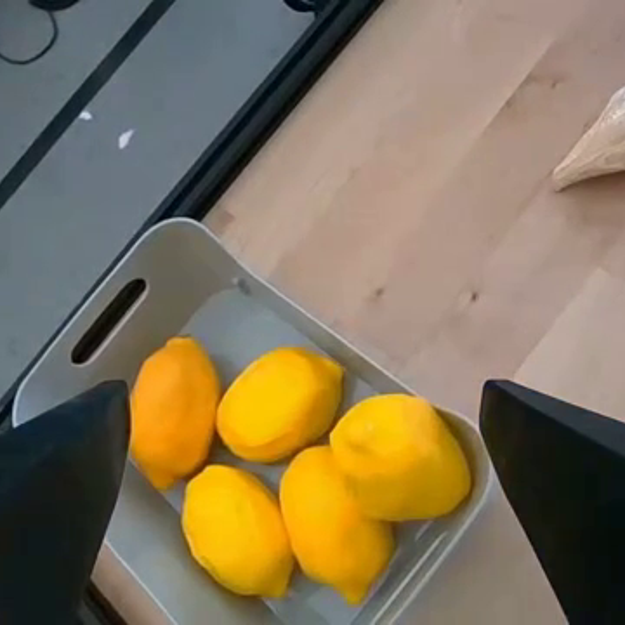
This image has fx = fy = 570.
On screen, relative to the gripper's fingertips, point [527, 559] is lower.
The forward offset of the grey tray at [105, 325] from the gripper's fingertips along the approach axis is 186 millimeters.
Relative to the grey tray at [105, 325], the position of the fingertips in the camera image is lower.
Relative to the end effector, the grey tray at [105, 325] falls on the left.
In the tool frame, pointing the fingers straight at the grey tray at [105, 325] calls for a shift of 91 millimeters left and 52 millimeters down.
